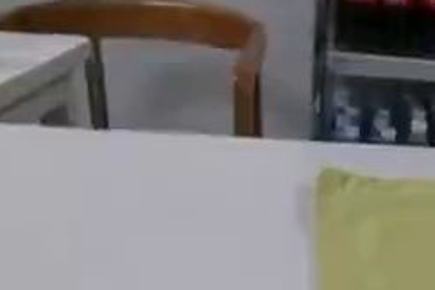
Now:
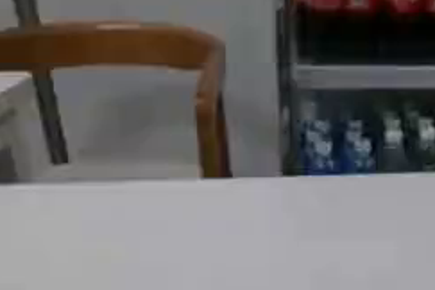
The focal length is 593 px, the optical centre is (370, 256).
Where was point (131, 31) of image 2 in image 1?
[179, 9]
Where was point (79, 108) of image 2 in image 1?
[123, 79]
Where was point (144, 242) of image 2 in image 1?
[186, 182]
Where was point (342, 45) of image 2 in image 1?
[377, 36]
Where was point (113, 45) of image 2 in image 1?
[161, 21]
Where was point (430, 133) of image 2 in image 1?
out of view
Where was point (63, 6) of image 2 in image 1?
out of view
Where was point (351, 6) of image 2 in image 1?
out of view
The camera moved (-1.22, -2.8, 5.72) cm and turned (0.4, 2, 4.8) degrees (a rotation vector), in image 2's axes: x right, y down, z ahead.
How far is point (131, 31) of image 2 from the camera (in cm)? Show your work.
Match in image 1: (179, 9)
Lens distortion: small
With the camera's turn undone = (179, 9) rotated by (-0.4, -2, -4.8) degrees = (136, 29)
Shift in x = 136 − 131 = 5 px, too small to triangulate
Depth ≈ 126.7 cm
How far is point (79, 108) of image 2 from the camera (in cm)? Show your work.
Match in image 1: (123, 79)
Lens distortion: small
With the camera's turn undone = (123, 79) rotated by (-0.4, -2, -4.8) degrees = (85, 103)
Shift in x = 85 − 79 = 6 px, too small to triangulate
Depth ≈ 161.9 cm
